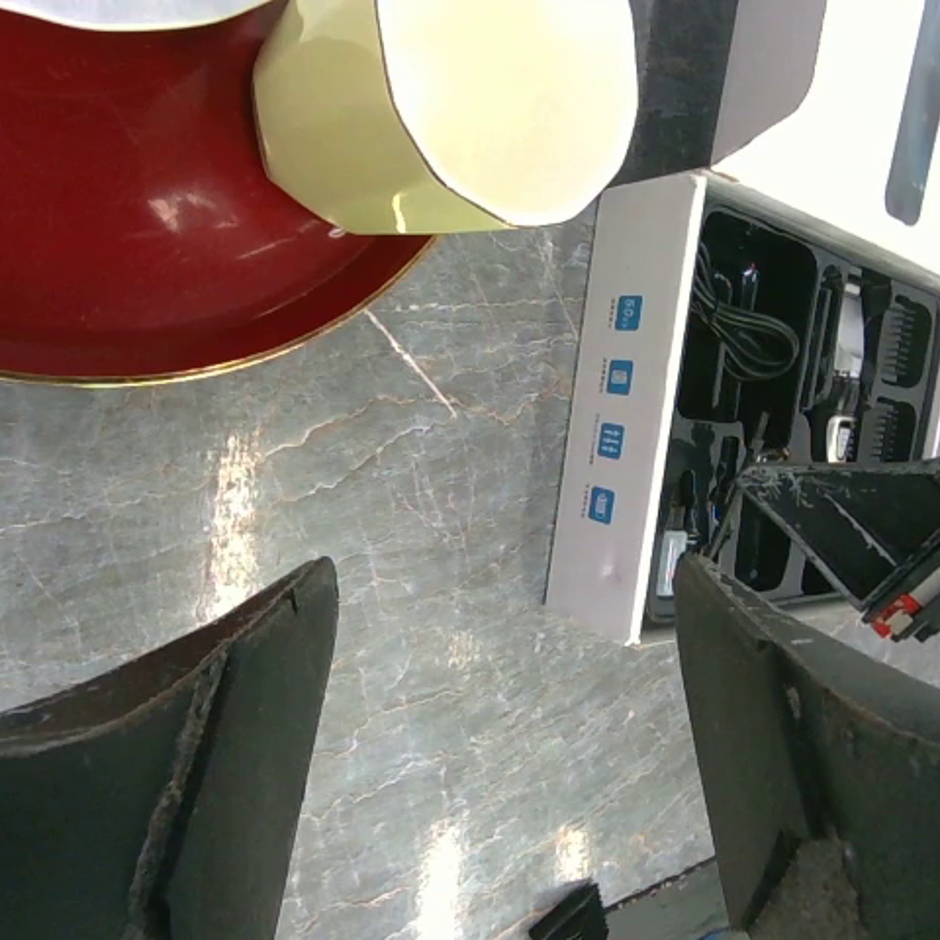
The axial distance from the jaws to the red plate at <81, 216> is 129 mm.
The approach-axis offset between the TCP and the yellow cup at <416, 116> is 93 mm.
Compared with the fingertips, the red plate at <81, 216> sits off to the side by 130 mm to the left.
